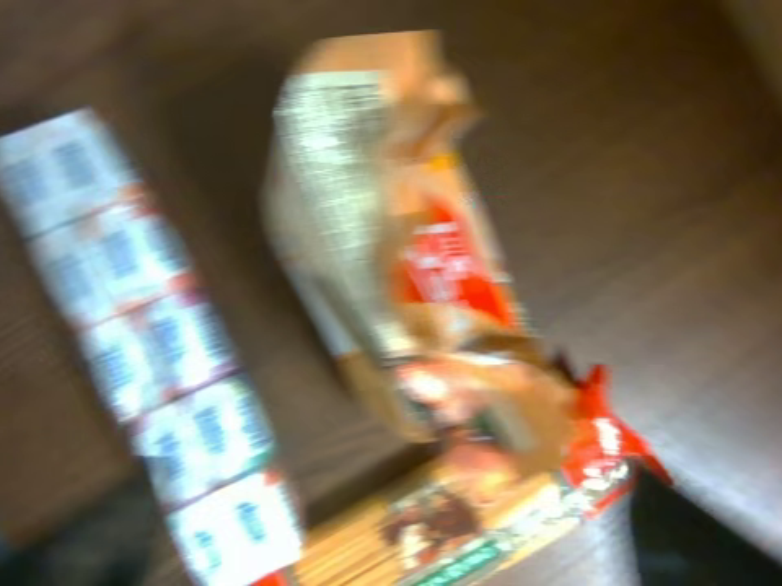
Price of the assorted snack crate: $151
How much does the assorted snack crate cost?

$151

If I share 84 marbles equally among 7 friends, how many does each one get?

12 marbles

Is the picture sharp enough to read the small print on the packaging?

No, it's too blurry.

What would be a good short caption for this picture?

Blurry colourful packaging on a dark brown surface

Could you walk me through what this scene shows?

Several colourful printed packages lie on a dark brown, wood-like surface, and the picture is quite blurry. A crumpled orange-brown wrapper with a red patch is in the middle, and a strip of pale, joined sections with blue marks runs down the left. More printed packaging and a shiny red piece are near the bottom.

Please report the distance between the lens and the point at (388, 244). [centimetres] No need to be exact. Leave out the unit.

20

